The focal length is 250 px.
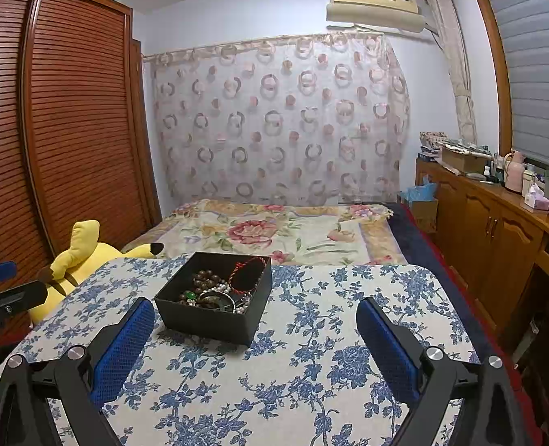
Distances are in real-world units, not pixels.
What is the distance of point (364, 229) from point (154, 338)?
1.12m

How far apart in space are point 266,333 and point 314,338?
2.46 inches

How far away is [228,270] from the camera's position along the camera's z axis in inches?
15.44

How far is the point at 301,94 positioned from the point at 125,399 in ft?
7.21

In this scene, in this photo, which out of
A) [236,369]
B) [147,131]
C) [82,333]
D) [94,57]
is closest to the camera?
[236,369]

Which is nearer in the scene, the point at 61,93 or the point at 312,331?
the point at 312,331

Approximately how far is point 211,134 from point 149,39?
130.6cm

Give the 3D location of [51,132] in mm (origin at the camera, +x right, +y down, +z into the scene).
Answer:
(-864, -373, 642)

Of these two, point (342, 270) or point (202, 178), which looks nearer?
point (342, 270)

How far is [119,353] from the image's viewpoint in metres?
0.07

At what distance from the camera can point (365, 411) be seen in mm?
185

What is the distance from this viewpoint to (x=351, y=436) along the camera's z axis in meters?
0.16

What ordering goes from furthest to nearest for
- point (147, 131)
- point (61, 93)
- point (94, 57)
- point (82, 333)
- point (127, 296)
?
point (147, 131) → point (94, 57) → point (61, 93) → point (127, 296) → point (82, 333)

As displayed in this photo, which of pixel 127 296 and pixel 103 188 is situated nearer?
pixel 127 296

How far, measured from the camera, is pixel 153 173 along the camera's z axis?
7.235 feet

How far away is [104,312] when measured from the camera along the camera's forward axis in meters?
0.33

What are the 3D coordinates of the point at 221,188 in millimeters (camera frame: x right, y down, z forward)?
(-493, -329, 2295)

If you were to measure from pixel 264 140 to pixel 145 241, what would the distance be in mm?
1394

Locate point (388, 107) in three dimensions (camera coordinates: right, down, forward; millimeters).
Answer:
(993, -989, 1830)

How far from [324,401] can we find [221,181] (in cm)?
220.9

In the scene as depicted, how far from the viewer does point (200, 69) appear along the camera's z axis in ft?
6.21

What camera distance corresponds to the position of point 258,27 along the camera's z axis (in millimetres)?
1729

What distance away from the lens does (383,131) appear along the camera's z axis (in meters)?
1.92
